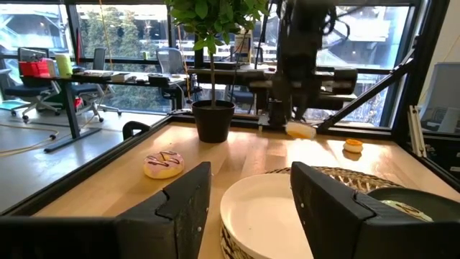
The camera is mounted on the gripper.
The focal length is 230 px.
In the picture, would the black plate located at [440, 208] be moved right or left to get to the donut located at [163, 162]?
left
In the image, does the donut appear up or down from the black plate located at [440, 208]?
up
